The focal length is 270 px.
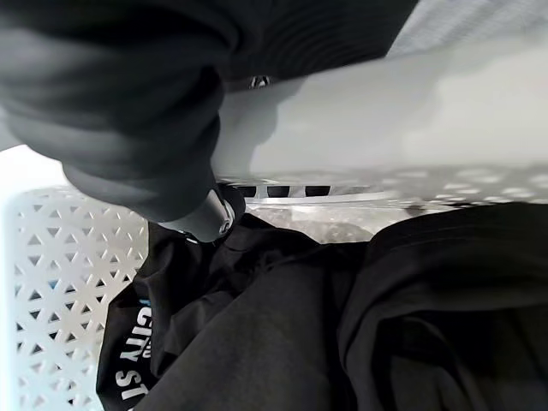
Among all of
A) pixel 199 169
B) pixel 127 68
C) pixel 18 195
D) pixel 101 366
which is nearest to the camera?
pixel 127 68

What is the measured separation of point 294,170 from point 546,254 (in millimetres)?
80

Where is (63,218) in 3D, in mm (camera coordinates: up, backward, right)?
(0, -177, -129)

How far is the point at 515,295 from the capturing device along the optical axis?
0.262ft

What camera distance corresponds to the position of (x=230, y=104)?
6.3 centimetres

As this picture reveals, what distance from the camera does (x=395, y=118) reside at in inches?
2.02

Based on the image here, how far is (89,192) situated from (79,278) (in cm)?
15.5

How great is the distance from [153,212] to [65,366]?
172 mm

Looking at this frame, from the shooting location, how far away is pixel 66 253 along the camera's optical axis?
17.8cm

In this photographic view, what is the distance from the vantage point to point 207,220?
0.081m

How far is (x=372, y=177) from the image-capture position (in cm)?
6.1

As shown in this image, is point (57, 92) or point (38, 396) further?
point (38, 396)

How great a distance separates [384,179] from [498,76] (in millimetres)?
25

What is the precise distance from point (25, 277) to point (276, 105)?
0.604ft

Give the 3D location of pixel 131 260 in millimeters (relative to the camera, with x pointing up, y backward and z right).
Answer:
(-33, -210, -101)

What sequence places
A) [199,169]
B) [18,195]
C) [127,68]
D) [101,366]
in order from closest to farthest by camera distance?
[127,68] < [199,169] < [18,195] < [101,366]

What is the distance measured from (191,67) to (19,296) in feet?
0.662

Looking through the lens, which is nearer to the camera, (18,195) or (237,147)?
(237,147)

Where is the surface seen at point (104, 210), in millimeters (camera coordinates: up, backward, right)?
(6, -195, -112)

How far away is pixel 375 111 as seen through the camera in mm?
52

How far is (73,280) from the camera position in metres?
0.181

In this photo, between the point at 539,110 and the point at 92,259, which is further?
the point at 92,259

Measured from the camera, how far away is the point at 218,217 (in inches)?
3.30
